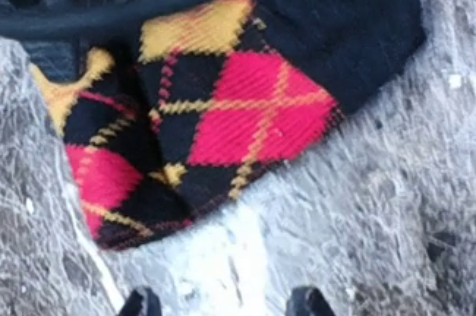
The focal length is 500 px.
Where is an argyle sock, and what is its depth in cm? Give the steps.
Pixel: (182, 113)
Endpoints: (71, 165), (420, 12)
Size in pixels = √((420 - 71)² + (165 - 12)²) = 381 px
Actual size ≈ 11.1 cm
Distance = focal length × actual size / size in pixels = 500 × 11.1 / 381 = 14.6 cm
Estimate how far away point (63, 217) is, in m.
0.179
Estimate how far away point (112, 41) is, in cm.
15.8
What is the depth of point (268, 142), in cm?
14.0
